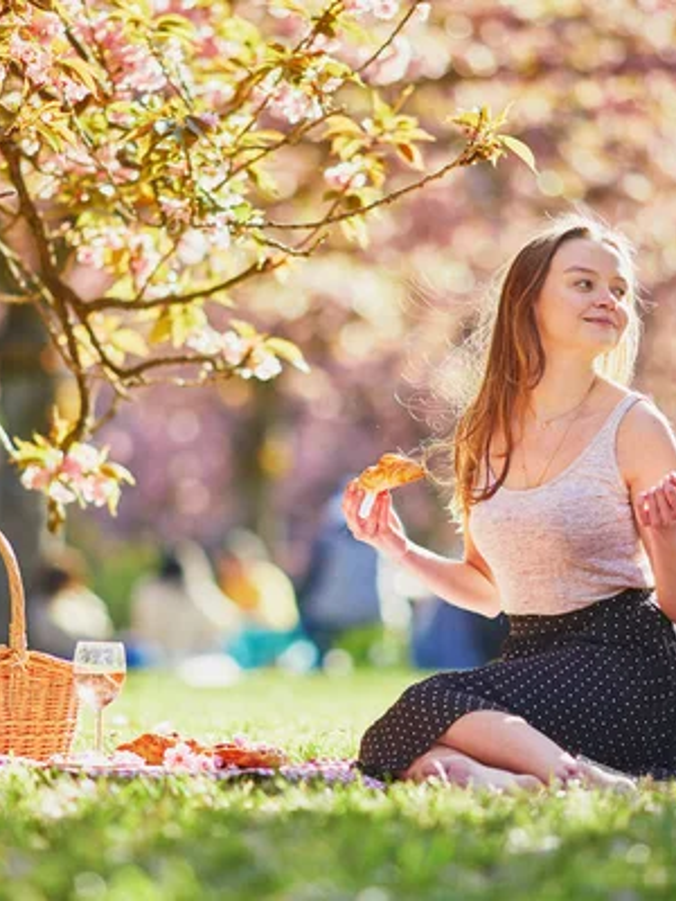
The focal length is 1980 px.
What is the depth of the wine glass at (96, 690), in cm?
543.2
